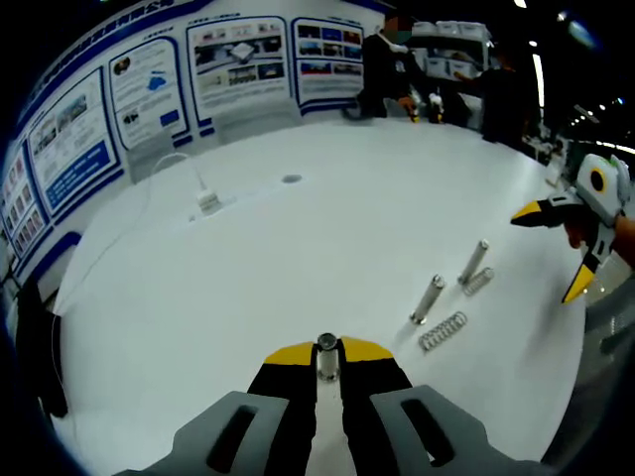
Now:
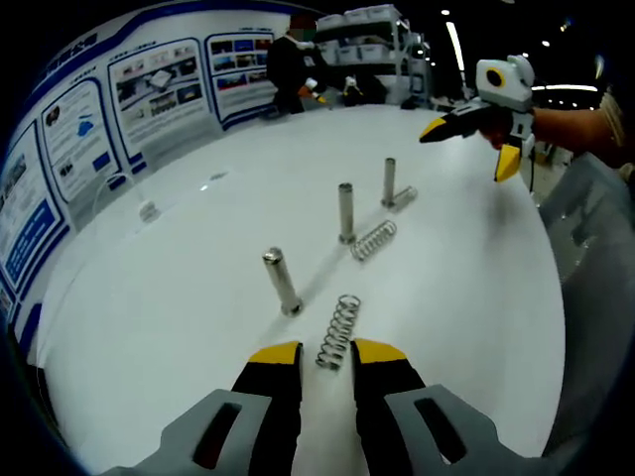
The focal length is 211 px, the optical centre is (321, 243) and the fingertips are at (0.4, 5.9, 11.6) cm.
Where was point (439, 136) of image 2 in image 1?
[529, 221]
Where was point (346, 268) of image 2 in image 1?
[410, 350]
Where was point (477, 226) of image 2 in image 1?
[533, 319]
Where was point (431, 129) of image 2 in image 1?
[524, 213]
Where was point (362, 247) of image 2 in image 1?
[430, 339]
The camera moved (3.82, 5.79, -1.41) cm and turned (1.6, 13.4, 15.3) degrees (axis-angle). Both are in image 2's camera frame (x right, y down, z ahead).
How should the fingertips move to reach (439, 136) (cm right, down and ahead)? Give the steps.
Same point in image 1: (529, 221)
Lens distortion: noticeable, but triangulation still works here
With the camera's turn undone = (529, 221) rotated by (-1.6, -13.4, -15.3) degrees = (439, 191)
Disparity in y = 191 - 136 = 55 px
Pixels from centre = 191 - 243 = -52 px
Depth = (focal length × move down - pixels from centre × move ahead) / disparity = (211 × 5.79 - (-52) × (-1.41)) / 55 = (1221.69 - 73.32) / 55 = 1148.37 / 55 = 20.9 cm
Right of the camera ≈ 14.6 cm
Down from the camera ≈ -13.4 cm
Offset = (right, down, depth) - fingertips = (14.6, -13.4, 20.9) - (0.4, 5.9, 11.6) = (14.2, -19.3, 9.3) cm
Would the fingertips close on that exact spot? no
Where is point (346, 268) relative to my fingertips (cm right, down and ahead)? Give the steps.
Same point in image 1: (410, 350)
Lens distortion: too large to triangulate
Estimated depth ≈ 17.7 cm
Right of the camera = (x - centre x) × depth / focal length = (346 - 321) × 17.7 / 211 = 2.1 cm
Down from the camera = (y - centre y) × depth / focal length = (268 - 243) × 17.7 / 211 = 2.1 cm
Offset = (right, down, depth) - fingertips = (2.1, 2.1, 17.7) - (0.4, 5.9, 11.6) = (1.7, -3.8, 6.1) cm
Would the fingertips close on that exact spot? no
